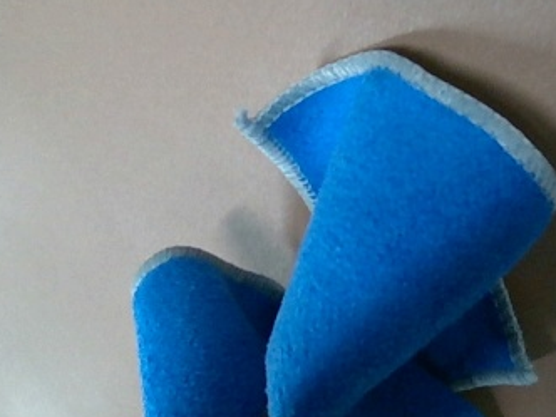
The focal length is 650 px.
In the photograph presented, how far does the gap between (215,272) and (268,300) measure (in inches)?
0.82

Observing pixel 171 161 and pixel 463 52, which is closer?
pixel 463 52

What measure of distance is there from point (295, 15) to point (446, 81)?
0.05m

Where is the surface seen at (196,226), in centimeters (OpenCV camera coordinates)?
(-3.4, 0.8, 27.8)

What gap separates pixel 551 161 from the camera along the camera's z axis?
158mm

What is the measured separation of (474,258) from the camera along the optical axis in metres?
0.14

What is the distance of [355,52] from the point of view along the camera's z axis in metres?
0.18

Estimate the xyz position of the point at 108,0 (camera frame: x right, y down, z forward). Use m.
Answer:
(-0.061, -0.075, 0.239)

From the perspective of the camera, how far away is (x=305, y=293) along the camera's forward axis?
0.482 feet

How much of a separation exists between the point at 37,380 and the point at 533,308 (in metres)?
0.47

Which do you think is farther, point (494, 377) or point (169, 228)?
point (169, 228)

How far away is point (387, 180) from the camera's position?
15.1 centimetres

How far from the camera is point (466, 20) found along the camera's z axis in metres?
0.15

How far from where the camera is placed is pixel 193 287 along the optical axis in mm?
207

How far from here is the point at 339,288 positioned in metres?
0.14

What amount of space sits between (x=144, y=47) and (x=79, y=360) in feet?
0.95

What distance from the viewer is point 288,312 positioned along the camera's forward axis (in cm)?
14.9

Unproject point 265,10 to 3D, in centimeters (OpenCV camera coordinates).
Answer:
(-0.3, -5.9, 19.3)

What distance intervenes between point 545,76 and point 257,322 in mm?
113

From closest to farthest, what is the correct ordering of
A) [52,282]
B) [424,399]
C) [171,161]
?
[424,399], [171,161], [52,282]

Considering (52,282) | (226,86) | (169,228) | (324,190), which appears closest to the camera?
(324,190)

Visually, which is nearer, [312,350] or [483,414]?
[312,350]

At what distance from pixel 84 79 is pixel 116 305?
0.15 m
